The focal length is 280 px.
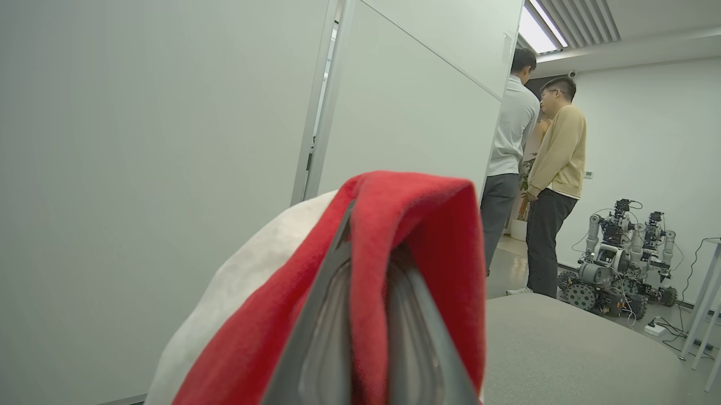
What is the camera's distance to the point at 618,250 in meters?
2.183

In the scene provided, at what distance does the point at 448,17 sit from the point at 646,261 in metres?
2.760

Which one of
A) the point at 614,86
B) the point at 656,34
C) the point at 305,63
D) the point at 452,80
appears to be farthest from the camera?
the point at 614,86

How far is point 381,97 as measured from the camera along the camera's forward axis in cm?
94.6

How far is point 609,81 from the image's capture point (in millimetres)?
3404

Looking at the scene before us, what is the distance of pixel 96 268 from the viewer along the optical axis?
554mm

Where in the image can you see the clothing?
(417, 214)

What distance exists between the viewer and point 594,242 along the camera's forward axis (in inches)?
93.44

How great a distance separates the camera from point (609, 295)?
2071mm

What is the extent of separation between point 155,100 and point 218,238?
346 millimetres

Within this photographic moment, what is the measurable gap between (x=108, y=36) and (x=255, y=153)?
1.195 ft

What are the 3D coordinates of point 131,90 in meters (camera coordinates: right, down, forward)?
(-0.467, -0.210, 0.543)

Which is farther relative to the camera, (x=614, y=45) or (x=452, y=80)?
(x=614, y=45)

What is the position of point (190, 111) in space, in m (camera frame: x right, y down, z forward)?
(-0.386, -0.185, 0.617)

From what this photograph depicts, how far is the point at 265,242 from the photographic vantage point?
11.0cm

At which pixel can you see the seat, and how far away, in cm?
(564, 349), 66.5 cm

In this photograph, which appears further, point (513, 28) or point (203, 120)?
point (513, 28)

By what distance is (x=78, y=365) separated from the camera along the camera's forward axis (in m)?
0.552

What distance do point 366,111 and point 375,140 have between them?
10.3cm
